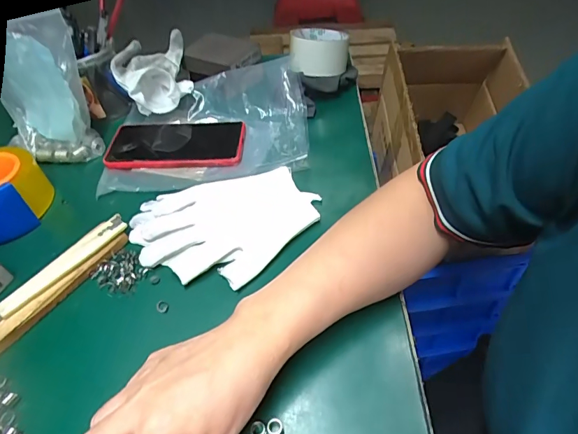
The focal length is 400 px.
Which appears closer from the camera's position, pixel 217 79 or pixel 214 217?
pixel 214 217

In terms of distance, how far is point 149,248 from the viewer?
15.29 inches

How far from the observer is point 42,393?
0.305 meters

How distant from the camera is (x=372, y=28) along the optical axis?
7.457 ft

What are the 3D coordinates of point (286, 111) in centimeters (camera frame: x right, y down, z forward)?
(-0.3, -13.6, 51.2)

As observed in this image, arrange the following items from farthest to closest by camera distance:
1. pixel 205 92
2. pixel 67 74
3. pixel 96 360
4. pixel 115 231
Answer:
pixel 205 92, pixel 67 74, pixel 115 231, pixel 96 360

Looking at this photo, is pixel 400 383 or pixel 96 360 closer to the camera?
pixel 400 383

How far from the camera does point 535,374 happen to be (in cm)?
22.7

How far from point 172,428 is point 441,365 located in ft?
2.614

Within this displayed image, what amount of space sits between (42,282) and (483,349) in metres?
0.443

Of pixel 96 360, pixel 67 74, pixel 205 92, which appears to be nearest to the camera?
pixel 96 360

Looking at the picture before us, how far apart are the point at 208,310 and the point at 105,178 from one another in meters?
0.228

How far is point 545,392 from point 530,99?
0.562 feet

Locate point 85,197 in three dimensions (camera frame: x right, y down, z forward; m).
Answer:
(-0.251, -0.025, 0.490)

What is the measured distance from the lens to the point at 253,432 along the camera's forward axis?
267 millimetres

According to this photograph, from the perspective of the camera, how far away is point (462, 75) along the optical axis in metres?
0.696

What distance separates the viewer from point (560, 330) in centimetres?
21.6

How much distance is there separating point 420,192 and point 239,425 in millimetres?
213

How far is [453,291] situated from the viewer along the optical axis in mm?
691

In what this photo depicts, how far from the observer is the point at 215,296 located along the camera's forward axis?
345mm

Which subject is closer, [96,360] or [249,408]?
[249,408]

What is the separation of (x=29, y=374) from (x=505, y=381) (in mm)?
349

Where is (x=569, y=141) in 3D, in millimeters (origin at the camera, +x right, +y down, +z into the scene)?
(151, -41, 213)
